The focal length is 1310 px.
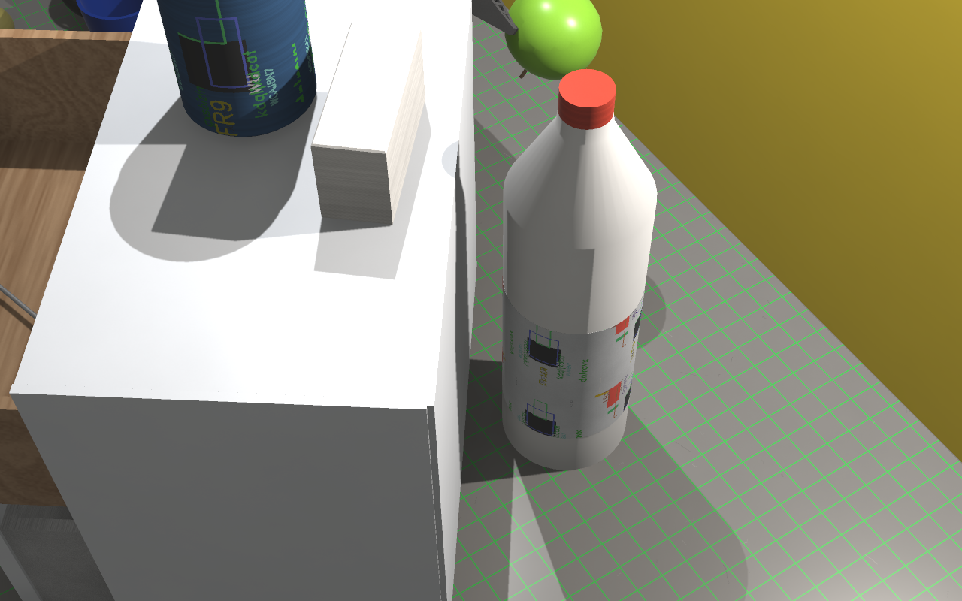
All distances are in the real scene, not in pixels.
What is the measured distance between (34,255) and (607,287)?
0.377m

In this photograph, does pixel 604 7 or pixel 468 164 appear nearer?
pixel 468 164

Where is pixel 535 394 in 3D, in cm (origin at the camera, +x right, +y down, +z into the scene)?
(3.5, 6.1, 84.4)

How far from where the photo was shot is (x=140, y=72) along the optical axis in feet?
2.551

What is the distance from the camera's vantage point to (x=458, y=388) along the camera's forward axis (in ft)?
2.703

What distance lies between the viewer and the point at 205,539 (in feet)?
2.426

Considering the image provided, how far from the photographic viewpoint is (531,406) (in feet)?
2.815

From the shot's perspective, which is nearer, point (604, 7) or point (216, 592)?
point (216, 592)

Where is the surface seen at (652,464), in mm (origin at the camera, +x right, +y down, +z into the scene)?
(119, 114, 907)

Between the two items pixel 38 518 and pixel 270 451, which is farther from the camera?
pixel 38 518

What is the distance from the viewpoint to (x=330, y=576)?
767 millimetres

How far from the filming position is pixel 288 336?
0.653 metres

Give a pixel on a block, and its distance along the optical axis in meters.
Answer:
(370, 122), 0.670 meters

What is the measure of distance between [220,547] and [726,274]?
460mm

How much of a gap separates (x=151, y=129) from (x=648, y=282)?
419 mm

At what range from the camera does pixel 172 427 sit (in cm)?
64.9

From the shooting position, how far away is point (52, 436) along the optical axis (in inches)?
26.04

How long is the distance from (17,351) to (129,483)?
161mm
